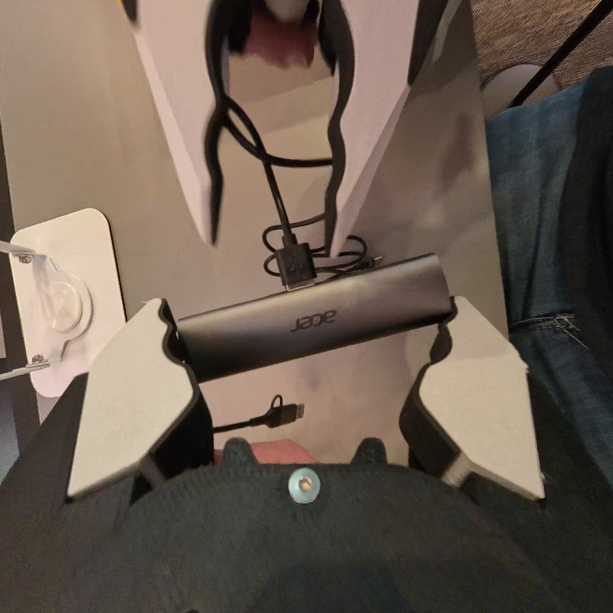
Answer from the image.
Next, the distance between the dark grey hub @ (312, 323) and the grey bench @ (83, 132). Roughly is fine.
~418 mm

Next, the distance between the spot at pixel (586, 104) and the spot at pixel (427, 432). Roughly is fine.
~343 mm

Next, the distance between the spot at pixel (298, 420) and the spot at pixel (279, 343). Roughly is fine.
~202 mm

